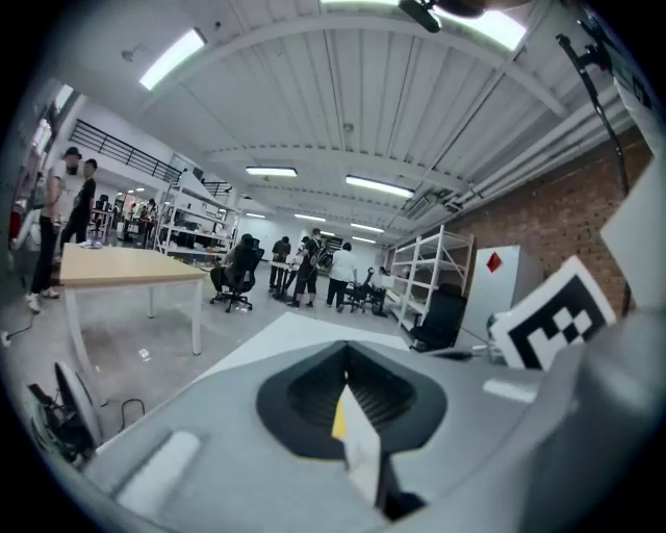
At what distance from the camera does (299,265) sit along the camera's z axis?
2886mm

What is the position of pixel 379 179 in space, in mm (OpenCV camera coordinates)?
(778, -1581, 2629)

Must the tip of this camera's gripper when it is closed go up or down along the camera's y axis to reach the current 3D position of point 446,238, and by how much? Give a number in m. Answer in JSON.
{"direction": "up", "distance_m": 0.445}

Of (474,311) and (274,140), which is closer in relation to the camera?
(474,311)

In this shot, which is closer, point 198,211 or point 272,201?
point 198,211

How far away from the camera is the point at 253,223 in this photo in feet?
13.736

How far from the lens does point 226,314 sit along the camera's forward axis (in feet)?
5.598

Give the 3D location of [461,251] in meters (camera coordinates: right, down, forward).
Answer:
(2.046, -0.225, 2.178)

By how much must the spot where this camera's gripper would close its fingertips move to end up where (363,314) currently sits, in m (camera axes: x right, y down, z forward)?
(0.539, 0.975, 3.000)

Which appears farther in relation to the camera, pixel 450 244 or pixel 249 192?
pixel 249 192

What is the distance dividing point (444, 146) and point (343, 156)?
1394mm

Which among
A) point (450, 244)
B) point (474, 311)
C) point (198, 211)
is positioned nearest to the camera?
point (474, 311)

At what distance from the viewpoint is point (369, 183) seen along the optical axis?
7.398 feet

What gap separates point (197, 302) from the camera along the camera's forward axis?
36.34 inches

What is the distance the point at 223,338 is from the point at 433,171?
3384 mm

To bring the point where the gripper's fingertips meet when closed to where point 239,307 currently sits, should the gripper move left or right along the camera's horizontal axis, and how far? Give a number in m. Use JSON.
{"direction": "left", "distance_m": 1.409}

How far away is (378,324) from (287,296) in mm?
1869

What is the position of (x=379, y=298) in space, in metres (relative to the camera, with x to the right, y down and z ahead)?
(0.988, 0.780, 3.554)

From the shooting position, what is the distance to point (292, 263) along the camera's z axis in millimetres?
2968

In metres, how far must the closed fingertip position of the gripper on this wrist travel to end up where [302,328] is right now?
0.558

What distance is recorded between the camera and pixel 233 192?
131.12 inches

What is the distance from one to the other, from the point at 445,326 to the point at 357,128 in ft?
8.760

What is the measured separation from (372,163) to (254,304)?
9.190ft

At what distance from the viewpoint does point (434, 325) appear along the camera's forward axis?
1722 mm

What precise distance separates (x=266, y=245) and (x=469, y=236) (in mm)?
4624

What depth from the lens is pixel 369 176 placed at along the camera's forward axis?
260.9 cm

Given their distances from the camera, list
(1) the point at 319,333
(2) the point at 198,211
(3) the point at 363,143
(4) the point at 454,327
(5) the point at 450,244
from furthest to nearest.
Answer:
(2) the point at 198,211 > (5) the point at 450,244 > (3) the point at 363,143 > (4) the point at 454,327 > (1) the point at 319,333
